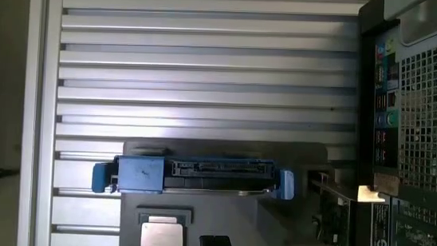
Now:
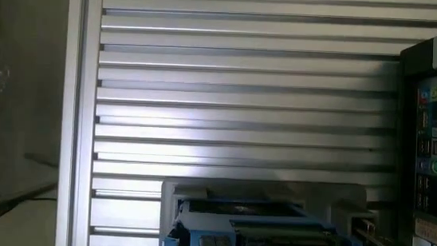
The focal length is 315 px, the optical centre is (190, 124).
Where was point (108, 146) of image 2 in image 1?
[72, 108]
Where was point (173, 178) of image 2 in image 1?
[135, 139]
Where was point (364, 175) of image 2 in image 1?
[326, 134]
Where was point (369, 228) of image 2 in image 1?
[323, 178]
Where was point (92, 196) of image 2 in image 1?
[55, 158]
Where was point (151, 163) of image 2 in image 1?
[113, 124]
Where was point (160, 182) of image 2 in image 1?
[122, 143]
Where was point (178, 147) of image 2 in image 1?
[140, 108]
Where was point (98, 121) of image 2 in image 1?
[61, 84]
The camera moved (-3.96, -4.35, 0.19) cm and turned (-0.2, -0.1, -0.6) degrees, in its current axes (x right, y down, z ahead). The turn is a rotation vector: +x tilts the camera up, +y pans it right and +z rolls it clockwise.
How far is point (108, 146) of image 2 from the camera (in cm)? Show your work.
Same point in image 1: (72, 108)
Lens distortion: small
Without the rotation = (72, 108) rotated by (0.2, 0.1, 0.6) degrees = (73, 106)
Disparity in y = 106 − 146 = -40 px
Pixels from centre = 106 − 124 = -18 px
Depth = (focal length × move down − pixels from centre × move ahead) ÷ disparity = (315 × (-4.35) − (-18) × 0.19) ÷ (-40) = (-1370.25 − (-3.42)) ÷ (-40) = -1366.83 ÷ (-40) = 34.2 cm
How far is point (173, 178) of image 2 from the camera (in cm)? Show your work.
Same point in image 1: (135, 139)
Lens distortion: small
Without the rotation = (135, 139) rotated by (0.2, 0.1, 0.6) degrees = (135, 137)
Disparity in y = 137 − 178 = -41 px
Pixels from centre = 137 − 124 = 13 px
Depth = (focal length × move down − pixels from centre × move ahead) ÷ disparity = (315 × (-4.35) − 13 × 0.19) ÷ (-41) = (-1370.25 − 2.47) ÷ (-41) = -1372.72 ÷ (-41) = 33.5 cm
